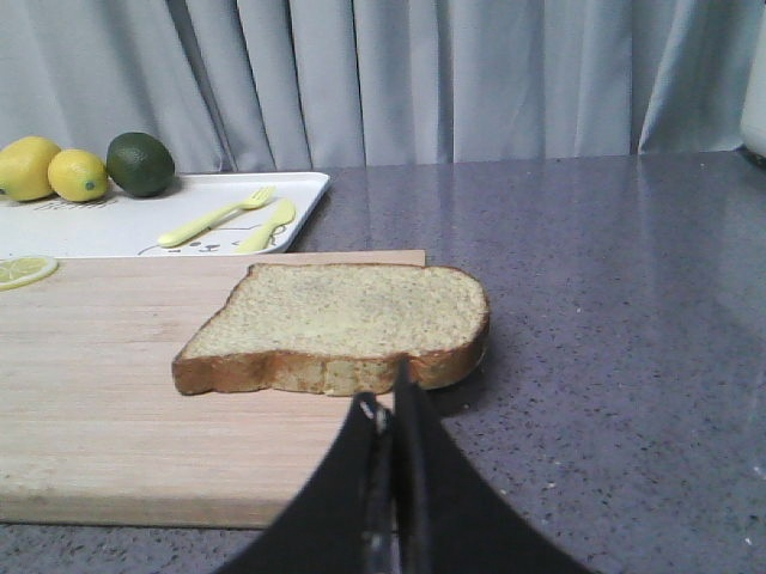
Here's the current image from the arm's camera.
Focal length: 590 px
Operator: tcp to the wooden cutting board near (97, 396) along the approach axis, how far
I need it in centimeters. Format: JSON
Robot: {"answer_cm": 13.9}
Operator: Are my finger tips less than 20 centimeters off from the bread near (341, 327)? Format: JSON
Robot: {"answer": true}
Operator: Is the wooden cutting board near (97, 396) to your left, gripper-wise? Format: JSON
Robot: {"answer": true}
